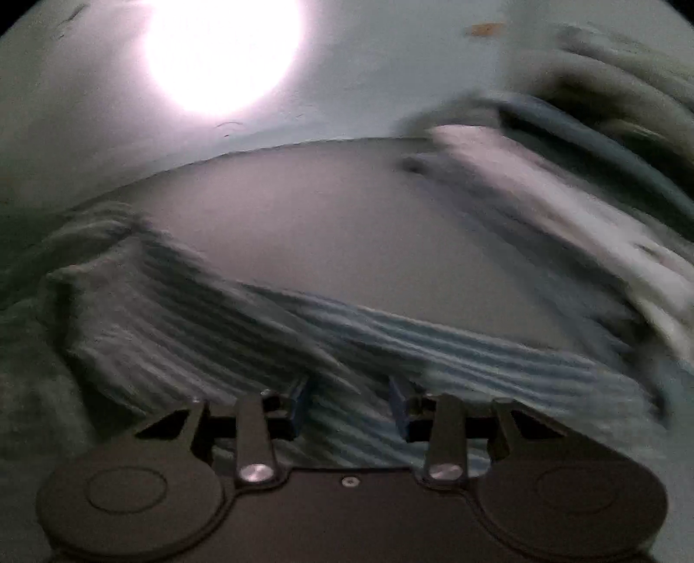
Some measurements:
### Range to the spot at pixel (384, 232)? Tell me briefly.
About 27.6 cm from the camera.

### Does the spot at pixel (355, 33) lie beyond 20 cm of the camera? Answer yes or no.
Yes

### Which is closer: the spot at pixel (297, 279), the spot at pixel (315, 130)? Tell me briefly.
Going with the spot at pixel (297, 279).

